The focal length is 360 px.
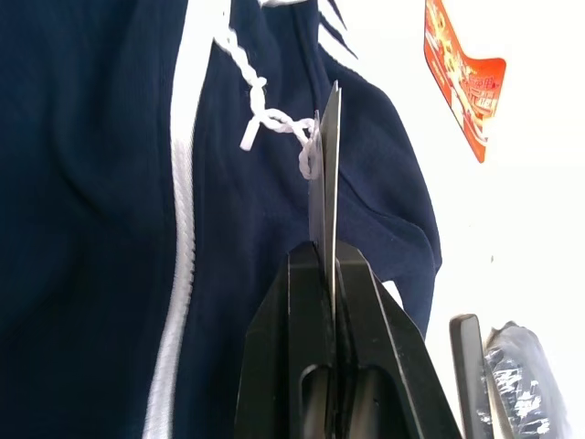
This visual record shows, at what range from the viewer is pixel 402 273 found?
190mm

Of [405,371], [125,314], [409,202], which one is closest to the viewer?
[405,371]

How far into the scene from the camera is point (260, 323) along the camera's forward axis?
65 millimetres

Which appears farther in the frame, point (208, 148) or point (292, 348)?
point (208, 148)

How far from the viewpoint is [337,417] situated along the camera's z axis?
0.215ft

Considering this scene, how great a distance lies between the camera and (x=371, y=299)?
6.6 centimetres

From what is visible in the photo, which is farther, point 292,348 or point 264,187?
point 264,187

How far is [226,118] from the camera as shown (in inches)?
5.47

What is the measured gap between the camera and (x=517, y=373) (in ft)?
1.11

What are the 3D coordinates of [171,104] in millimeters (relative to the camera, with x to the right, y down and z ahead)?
(-40, -39, 123)

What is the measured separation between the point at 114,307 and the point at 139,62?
0.08m

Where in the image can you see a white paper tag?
[324, 175]

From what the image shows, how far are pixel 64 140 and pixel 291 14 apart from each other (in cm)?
12.5

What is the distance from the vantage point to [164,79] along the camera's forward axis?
0.400ft

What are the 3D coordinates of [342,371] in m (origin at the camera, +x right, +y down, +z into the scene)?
(0.009, 0.026, 0.062)

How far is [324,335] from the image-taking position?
0.06 metres

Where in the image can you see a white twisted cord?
(266, 113)

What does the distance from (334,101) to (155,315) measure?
7.9 centimetres

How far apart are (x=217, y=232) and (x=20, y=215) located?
0.185 feet
